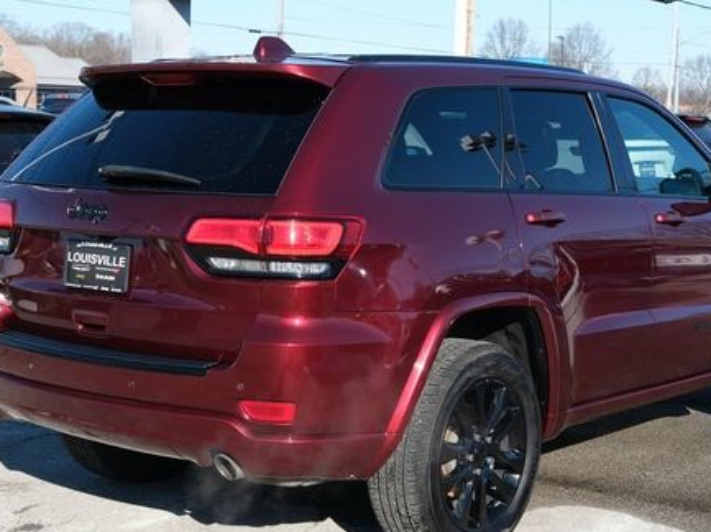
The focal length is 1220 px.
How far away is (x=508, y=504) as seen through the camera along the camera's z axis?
4.70 m

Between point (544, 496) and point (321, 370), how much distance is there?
1785mm

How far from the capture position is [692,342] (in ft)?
18.6

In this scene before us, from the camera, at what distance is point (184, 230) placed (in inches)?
162

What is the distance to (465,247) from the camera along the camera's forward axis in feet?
14.4

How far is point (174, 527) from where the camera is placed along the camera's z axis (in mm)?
4961

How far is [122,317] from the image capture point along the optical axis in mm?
4301

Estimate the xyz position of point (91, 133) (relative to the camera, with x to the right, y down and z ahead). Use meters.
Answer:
(-1.03, -0.51, 4.81)

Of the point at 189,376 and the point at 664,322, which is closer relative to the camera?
the point at 189,376

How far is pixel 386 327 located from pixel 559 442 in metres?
2.46

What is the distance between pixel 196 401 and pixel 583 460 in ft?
8.16

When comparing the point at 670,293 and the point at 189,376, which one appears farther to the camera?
the point at 670,293

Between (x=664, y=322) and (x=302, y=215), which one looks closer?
(x=302, y=215)

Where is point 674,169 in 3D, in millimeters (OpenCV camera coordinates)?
(1537, -465, 5820)

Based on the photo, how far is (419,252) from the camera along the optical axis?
4212 mm

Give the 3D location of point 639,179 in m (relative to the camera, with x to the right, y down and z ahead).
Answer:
(1.29, -0.39, 5.50)

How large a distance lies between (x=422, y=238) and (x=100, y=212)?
1153 mm

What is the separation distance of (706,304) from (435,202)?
2021mm

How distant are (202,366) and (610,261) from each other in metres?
1.92

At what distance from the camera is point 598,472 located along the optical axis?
18.7 feet

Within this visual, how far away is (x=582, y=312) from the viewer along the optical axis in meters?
4.98
